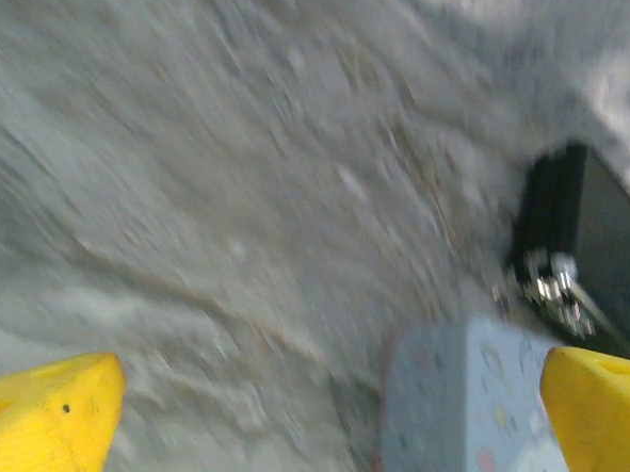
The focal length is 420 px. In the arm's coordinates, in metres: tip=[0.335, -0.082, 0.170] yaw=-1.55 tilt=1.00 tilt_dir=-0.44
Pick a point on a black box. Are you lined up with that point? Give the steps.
Black box: at (596, 248)
Going straight down, the gripper lands at: (156, 385)
Gap right in the image ≈ 0.365 m
Gap up in the image ≈ 0.122 m
Image right, in the arm's axes = (cos(yaw), sin(yaw)) = (cos(-1.55), sin(-1.55)) = (0.021, -1.000)
Image up, in the arm's axes = (-sin(yaw), cos(yaw)) = (1.000, 0.021)
Move = gap right * image right + gap up * image up = 0.365 * (0.021, -1.000) + 0.122 * (1.000, 0.021) = (0.130, -0.362) m
Target = tip + move = (0.335, -0.082) + (0.130, -0.362) = (0.465, -0.444) m
Length of the move = sqrt(0.130^2 + (-0.362)^2) = 0.385 m
Lined up (within 0.02 m)? 0.385 >= 0.02, so no
